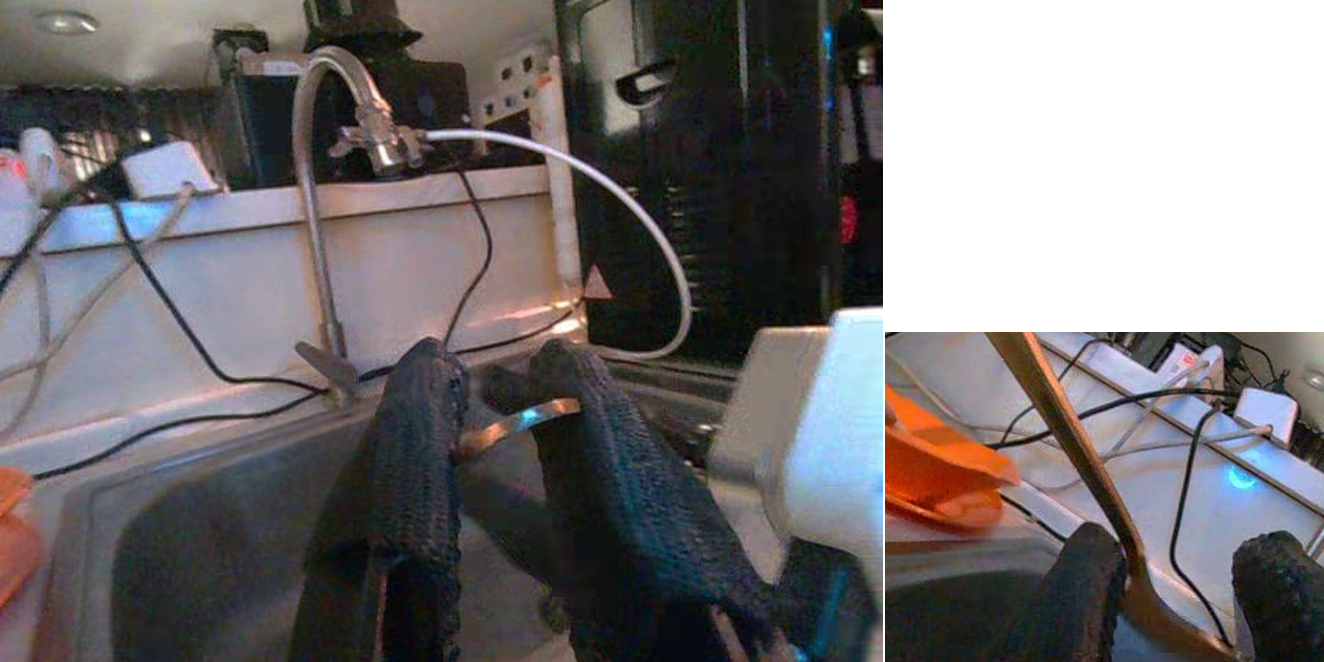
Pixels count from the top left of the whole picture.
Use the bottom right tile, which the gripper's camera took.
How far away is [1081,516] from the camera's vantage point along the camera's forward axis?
0.579 meters

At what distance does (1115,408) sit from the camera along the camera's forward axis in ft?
1.848

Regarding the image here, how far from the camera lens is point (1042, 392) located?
0.084 meters

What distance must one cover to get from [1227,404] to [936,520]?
348mm

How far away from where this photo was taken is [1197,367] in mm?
540

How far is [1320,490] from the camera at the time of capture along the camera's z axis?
0.487 m

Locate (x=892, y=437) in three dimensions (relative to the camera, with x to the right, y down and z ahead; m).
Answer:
(-0.141, -0.040, 0.326)

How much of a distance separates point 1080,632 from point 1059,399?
4.2 centimetres

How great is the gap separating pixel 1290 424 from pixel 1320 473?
63mm

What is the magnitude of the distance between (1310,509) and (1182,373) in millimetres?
214

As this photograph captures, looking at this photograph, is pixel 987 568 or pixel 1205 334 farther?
pixel 1205 334

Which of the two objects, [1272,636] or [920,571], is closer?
[1272,636]

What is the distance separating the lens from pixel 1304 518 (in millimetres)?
509

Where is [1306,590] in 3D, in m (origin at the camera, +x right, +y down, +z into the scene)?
(0.033, 0.015, 0.072)

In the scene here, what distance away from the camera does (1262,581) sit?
8.4cm

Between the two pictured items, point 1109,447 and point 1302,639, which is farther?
point 1109,447

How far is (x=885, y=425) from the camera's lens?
1.063ft

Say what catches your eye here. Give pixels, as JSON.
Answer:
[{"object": "spoon", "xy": [1070, 455]}]
